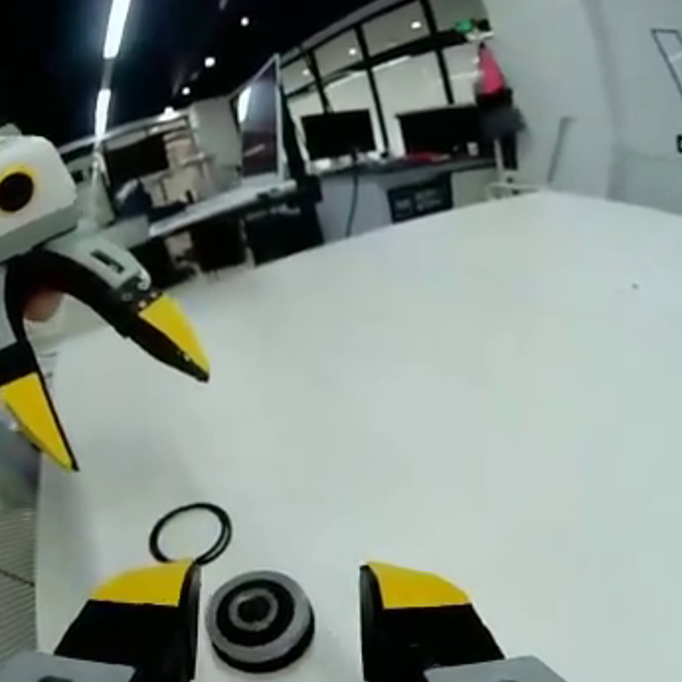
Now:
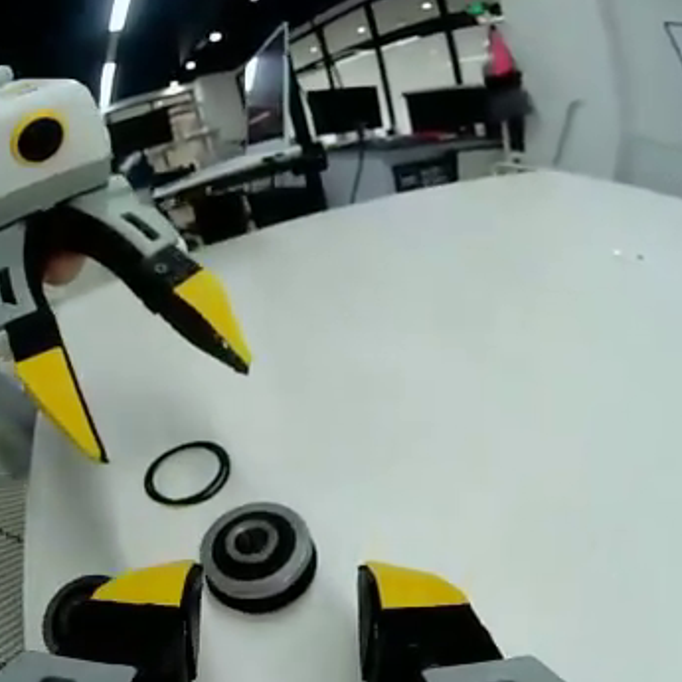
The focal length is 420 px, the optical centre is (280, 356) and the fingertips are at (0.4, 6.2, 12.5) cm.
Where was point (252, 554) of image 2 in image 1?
[253, 622]
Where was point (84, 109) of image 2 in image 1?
[52, 163]
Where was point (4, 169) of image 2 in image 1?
out of view
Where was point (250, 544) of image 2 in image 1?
[252, 613]
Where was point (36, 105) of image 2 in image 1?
[9, 161]
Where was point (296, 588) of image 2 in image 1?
[296, 651]
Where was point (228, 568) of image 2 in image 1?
[231, 634]
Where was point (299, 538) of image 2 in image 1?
[298, 606]
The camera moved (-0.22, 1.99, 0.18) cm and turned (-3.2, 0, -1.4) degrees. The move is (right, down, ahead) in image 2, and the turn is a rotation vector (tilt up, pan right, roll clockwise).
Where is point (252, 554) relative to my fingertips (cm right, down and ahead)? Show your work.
Match in image 1: (253, 622)
Lens distortion: too large to triangulate
Estimated depth ≈ 13.5 cm
Right of the camera ≈ -1.0 cm
Down from the camera ≈ 6.9 cm
Offset = (right, down, depth) - fingertips = (-1.0, 6.9, 13.5) - (0.4, 6.2, 12.5) = (-1.4, 0.7, 1.0) cm
Between the fingers? maybe
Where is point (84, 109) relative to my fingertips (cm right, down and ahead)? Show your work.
Match in image 1: (52, 163)
Lens distortion: too large to triangulate
Estimated depth ≈ 15.3 cm
Right of the camera ≈ -9.0 cm
Down from the camera ≈ -11.3 cm
Offset = (right, down, depth) - fingertips = (-9.0, -11.3, 15.3) - (0.4, 6.2, 12.5) = (-9.4, -17.5, 2.8) cm
Between the fingers? no
